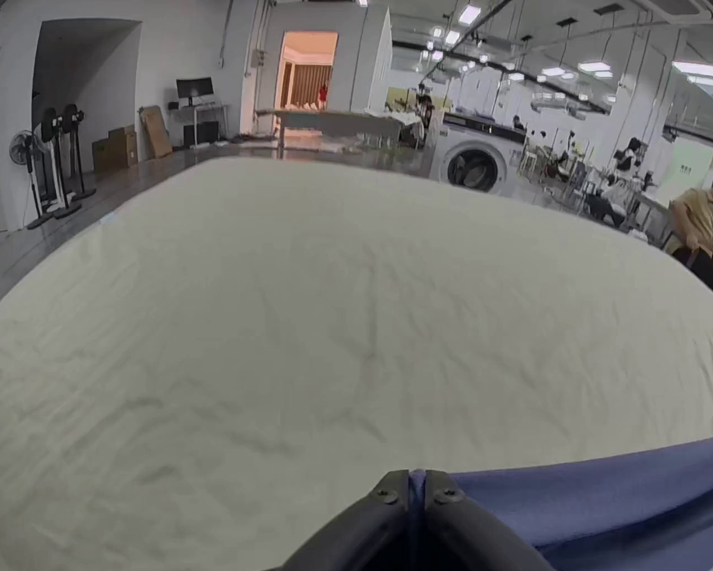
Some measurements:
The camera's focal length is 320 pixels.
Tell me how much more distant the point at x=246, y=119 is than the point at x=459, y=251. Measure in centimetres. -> about 519.1 centimetres
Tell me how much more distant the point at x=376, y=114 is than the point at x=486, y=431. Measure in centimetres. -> about 149.9 centimetres
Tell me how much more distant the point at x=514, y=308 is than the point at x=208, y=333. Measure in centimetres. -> about 9.5 centimetres
